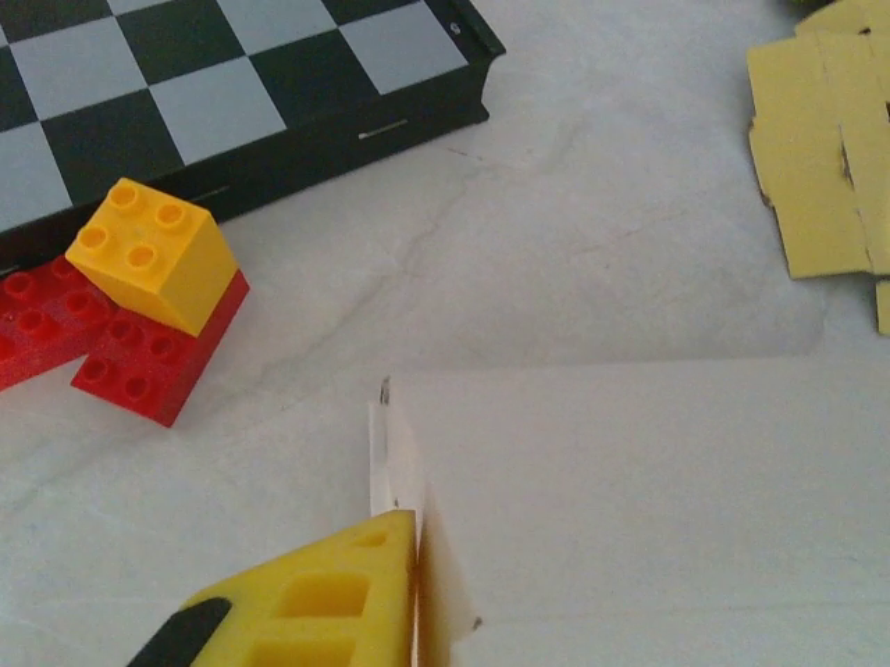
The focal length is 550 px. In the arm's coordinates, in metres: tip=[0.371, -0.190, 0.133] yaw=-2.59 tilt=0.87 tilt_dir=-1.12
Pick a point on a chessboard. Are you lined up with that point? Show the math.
Chessboard: pixel (230, 104)
Spot straight below the gripper: (404, 556)
Gap right in the image ≈ -0.071 m
Gap up in the image ≈ 0.159 m
Image right, in the arm's axes = (cos(yaw), sin(yaw)) = (cos(-2.59), sin(-2.59)) = (-0.852, -0.524)
Image up, in the arm's axes = (-sin(yaw), cos(yaw)) = (0.524, -0.852)
Move = gap right * image right + gap up * image up = -0.071 * (-0.852, -0.524) + 0.159 * (0.524, -0.852) = (0.144, -0.098) m
New position = tip + move = (0.371, -0.190) + (0.144, -0.098) = (0.515, -0.288) m
Distance to move = sqrt(0.144^2 + (-0.098)^2) = 0.174 m
Lined up (within 0.02 m)? 0.174 >= 0.02, so no
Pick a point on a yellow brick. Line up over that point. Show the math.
Yellow brick: pixel (153, 249)
Spot straight below the gripper: (404, 556)
Gap right in the image ≈ -0.079 m
Gap up in the image ≈ 0.084 m
Image right, in the arm's axes = (cos(yaw), sin(yaw)) = (cos(-2.59), sin(-2.59)) = (-0.852, -0.524)
Image up, in the arm's axes = (-sin(yaw), cos(yaw)) = (0.524, -0.852)
Move = gap right * image right + gap up * image up = -0.079 * (-0.852, -0.524) + 0.084 * (0.524, -0.852) = (0.111, -0.030) m
New position = tip + move = (0.371, -0.190) + (0.111, -0.030) = (0.482, -0.220) m
Distance to move = sqrt(0.111^2 + (-0.030)^2) = 0.115 m
Lined up to begin with (within 0.02 m)? 0.115 >= 0.02, so no
